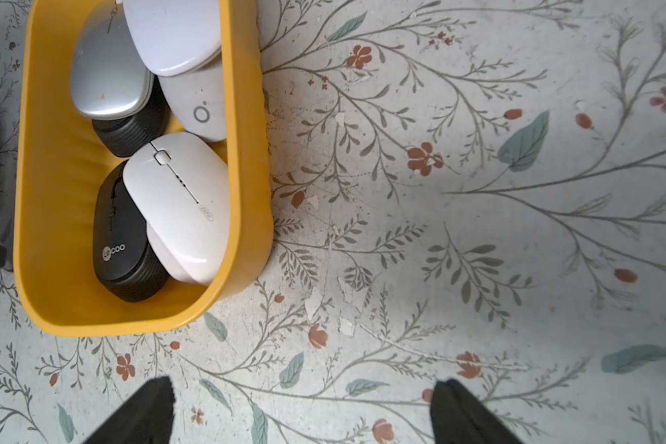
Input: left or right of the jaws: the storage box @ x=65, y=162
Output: left
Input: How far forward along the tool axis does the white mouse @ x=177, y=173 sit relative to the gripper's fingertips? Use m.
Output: 0.12
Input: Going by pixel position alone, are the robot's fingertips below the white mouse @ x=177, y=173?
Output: yes
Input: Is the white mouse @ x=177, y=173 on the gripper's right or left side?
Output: left
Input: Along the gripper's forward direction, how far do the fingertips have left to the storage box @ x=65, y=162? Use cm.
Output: 16
